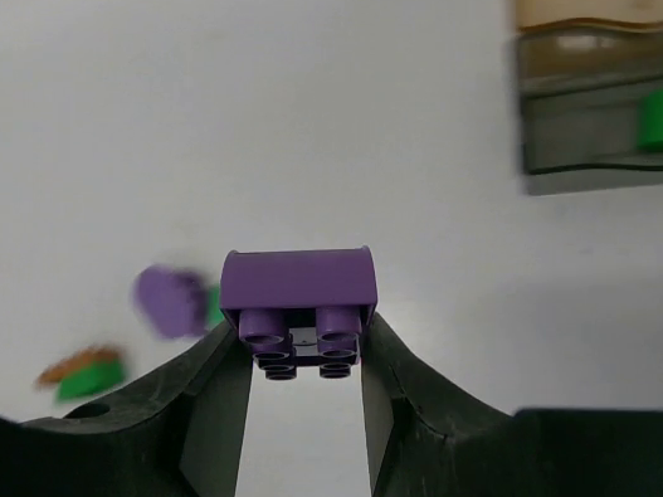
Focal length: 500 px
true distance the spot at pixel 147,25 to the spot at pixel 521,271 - 37.7 cm.
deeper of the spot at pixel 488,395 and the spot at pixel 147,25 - The spot at pixel 147,25.
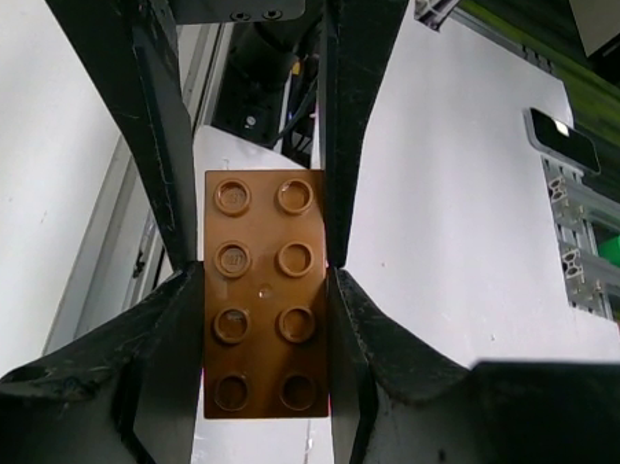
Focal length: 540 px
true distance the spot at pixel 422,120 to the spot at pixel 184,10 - 60.0 cm.
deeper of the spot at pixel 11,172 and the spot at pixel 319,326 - The spot at pixel 11,172.
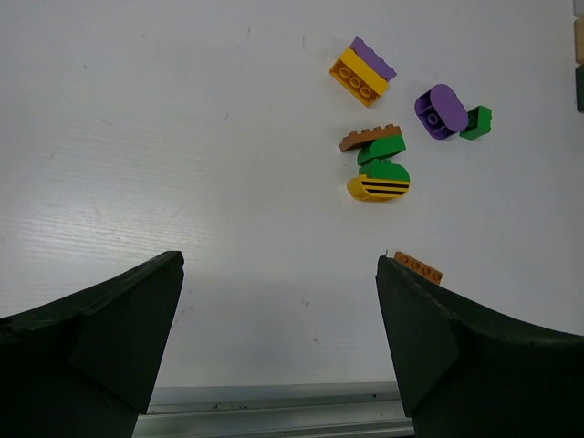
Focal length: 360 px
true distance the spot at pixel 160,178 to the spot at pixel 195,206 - 4.3 cm.
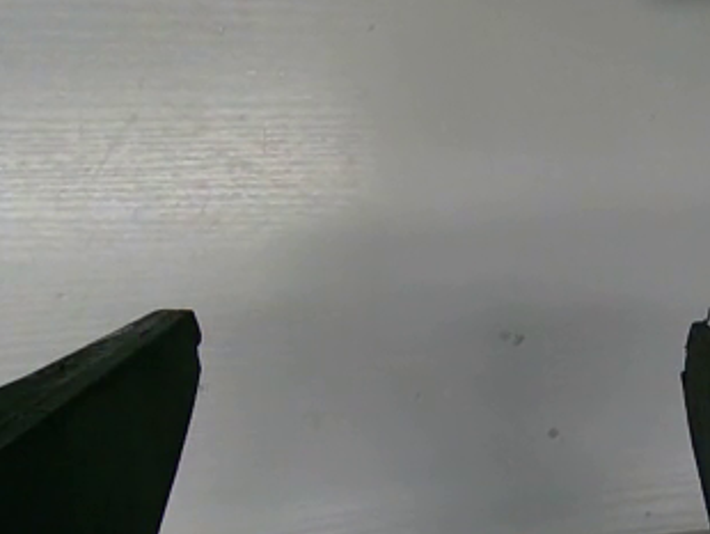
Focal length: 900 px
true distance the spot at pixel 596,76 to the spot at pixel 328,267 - 12.5 cm.
